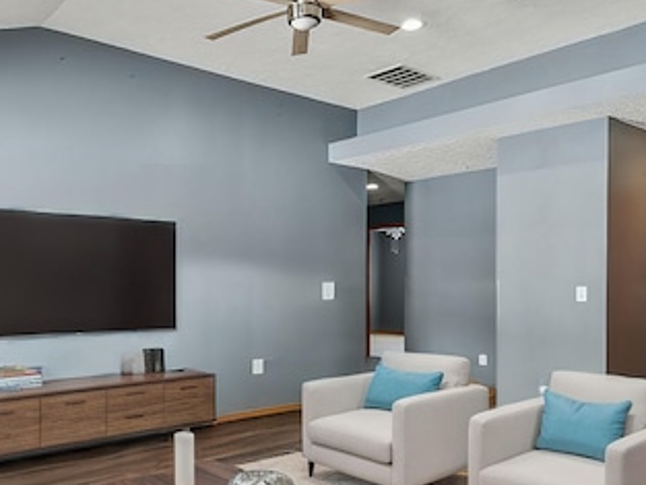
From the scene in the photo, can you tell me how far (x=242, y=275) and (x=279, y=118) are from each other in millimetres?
1514

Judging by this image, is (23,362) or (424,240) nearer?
(23,362)

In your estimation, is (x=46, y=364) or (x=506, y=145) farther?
(x=506, y=145)

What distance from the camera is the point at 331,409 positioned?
400cm

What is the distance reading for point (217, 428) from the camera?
523 cm

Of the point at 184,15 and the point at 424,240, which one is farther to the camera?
the point at 424,240

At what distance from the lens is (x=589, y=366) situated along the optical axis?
4873 mm

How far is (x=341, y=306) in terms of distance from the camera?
6.54m

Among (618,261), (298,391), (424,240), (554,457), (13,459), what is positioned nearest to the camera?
(554,457)

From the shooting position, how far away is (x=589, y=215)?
494 cm

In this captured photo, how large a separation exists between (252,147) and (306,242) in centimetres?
105

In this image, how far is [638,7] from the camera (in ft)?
14.1

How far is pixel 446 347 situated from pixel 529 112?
10.1 feet

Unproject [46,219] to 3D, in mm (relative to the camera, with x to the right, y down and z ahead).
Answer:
(-2004, -160, 4526)

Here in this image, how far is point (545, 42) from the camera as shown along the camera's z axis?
15.9 ft

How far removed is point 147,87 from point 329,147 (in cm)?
199

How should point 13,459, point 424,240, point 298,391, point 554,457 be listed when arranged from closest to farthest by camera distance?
point 554,457 < point 13,459 < point 298,391 < point 424,240

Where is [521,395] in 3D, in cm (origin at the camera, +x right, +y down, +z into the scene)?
(157, 124, 533)

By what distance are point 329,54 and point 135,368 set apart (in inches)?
111

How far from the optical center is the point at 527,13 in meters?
4.35

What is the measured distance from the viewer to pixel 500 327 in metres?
5.49

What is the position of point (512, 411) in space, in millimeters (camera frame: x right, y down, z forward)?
(906, 830, 3200)

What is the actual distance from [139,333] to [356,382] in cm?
189
